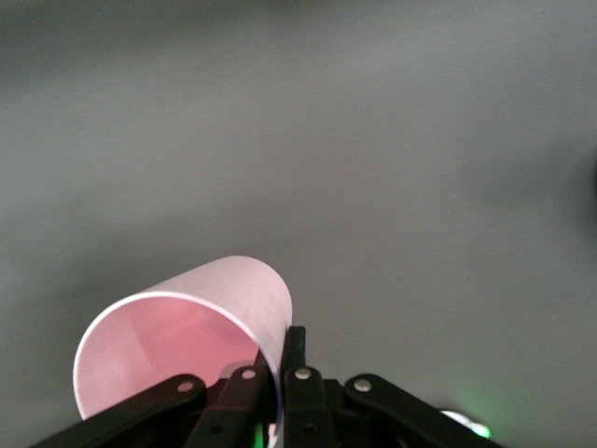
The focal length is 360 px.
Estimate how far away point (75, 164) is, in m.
0.55
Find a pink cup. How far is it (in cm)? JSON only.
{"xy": [203, 322], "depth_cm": 19.5}
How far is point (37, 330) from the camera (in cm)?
65.4
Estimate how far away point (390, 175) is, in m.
0.54
